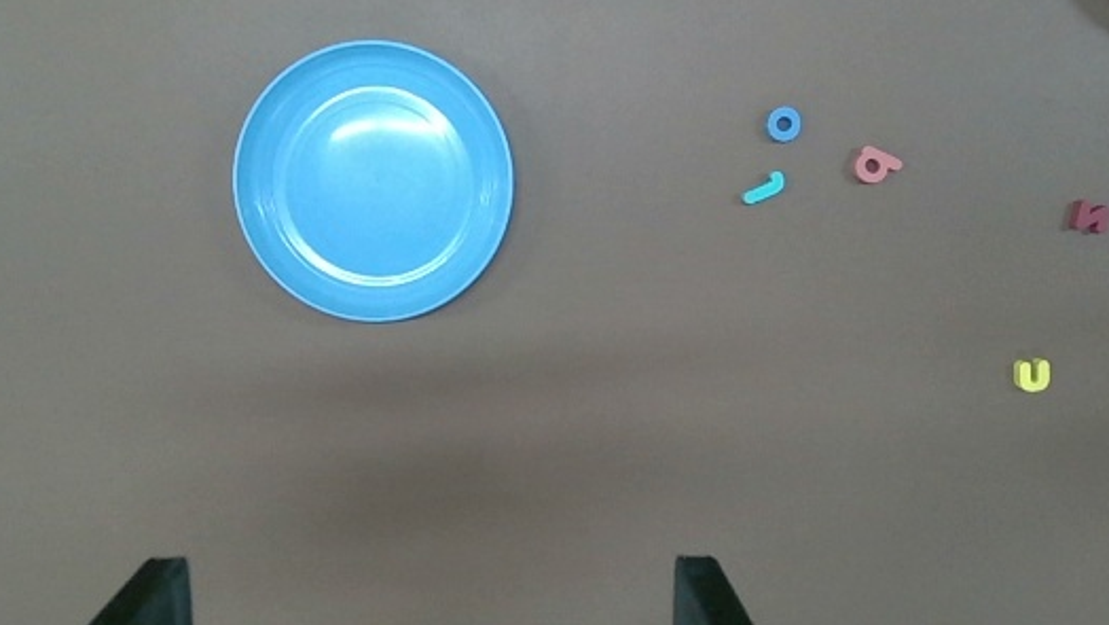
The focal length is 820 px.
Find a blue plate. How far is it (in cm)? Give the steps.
Pixel: (371, 181)
Edges: (231, 182), (515, 182)
Apparent span = 515 − 231 = 284 px
Actual span ≈ 20.1 cm
Depth = focal length × actual span / apparent span = 820 × 20.1 / 284 = 58.0 cm
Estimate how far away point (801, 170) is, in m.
0.611
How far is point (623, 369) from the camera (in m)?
0.626
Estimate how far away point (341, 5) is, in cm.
59.1
